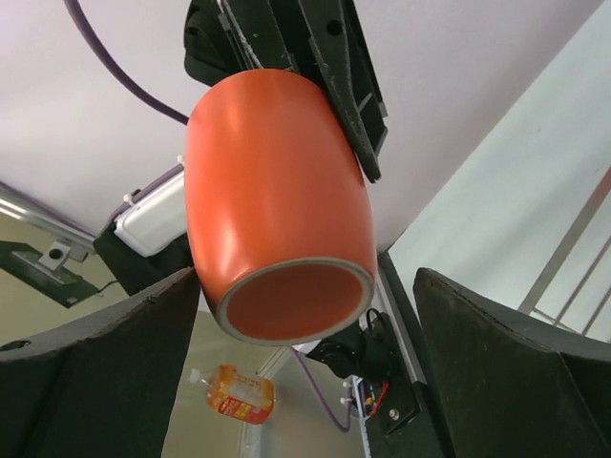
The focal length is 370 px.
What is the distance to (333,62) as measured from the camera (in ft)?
0.58

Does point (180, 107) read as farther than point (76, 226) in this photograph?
No

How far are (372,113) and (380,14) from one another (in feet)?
1.67

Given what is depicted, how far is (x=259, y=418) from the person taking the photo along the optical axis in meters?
0.85

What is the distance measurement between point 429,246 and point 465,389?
589 millimetres

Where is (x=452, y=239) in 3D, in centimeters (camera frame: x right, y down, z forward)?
(23.7, 1.2, 61.6)

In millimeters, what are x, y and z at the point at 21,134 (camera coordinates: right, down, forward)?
(-540, -183, 691)

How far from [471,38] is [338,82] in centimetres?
60.8

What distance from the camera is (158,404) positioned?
0.11 metres

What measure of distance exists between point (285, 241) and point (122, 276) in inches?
15.52

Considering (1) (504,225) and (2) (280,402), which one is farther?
(2) (280,402)

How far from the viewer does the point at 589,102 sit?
1.651 ft

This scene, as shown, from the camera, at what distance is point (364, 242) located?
0.13 meters

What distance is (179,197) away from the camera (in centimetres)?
39.0

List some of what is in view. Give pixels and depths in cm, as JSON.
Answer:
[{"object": "orange bottle", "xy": [238, 393], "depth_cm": 83.8}]

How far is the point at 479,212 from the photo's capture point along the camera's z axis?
59.1 centimetres

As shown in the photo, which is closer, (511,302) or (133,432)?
(133,432)

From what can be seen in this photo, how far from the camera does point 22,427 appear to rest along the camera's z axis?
62mm
